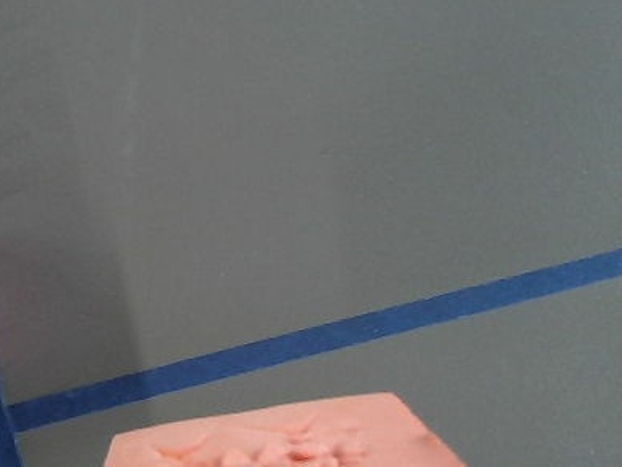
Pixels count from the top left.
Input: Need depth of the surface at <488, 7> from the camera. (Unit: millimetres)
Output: 284 mm.
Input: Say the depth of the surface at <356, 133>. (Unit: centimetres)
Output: 27.4 cm.
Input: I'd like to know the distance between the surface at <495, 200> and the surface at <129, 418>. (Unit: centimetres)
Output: 15.5 cm.
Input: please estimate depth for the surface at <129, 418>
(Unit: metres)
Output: 0.254 m.
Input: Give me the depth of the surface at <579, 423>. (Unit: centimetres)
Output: 28.4 cm.
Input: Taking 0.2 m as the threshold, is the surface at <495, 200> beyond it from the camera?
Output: Yes.
